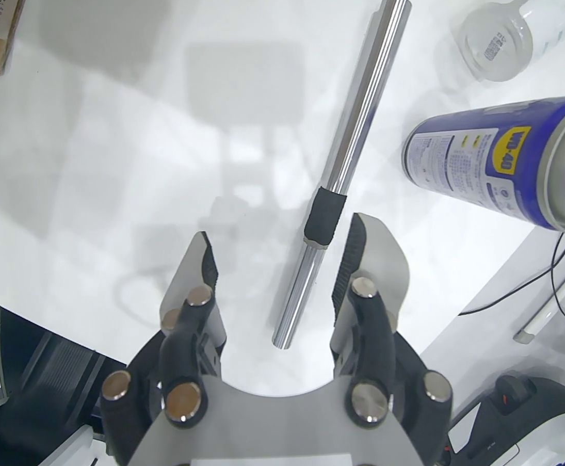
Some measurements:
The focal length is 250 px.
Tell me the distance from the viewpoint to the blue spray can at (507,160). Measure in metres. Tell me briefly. The camera is 0.079 m from the blue spray can at (507,160).
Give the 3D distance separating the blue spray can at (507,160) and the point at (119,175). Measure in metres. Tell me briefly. ~0.204 m
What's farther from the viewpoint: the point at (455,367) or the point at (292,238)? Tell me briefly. The point at (455,367) is farther.
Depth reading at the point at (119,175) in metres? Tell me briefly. Close to 0.162 m.
